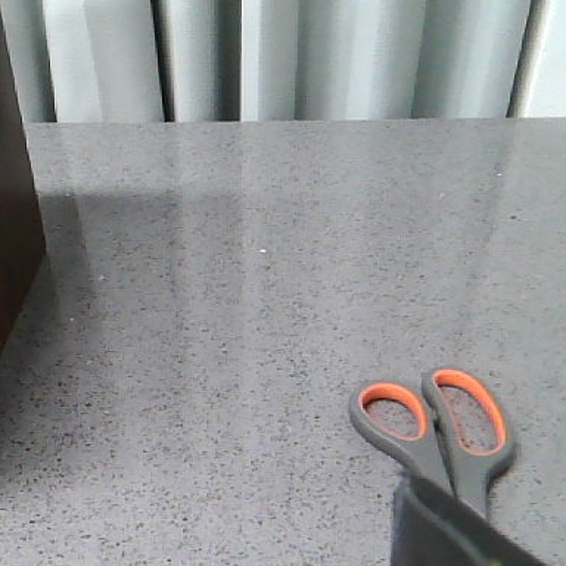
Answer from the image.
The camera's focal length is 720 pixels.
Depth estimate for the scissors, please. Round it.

35 centimetres

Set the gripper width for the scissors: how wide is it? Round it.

8 centimetres

